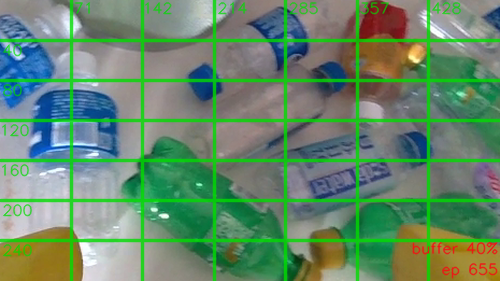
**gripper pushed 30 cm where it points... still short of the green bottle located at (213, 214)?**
No.

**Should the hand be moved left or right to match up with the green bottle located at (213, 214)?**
Left.

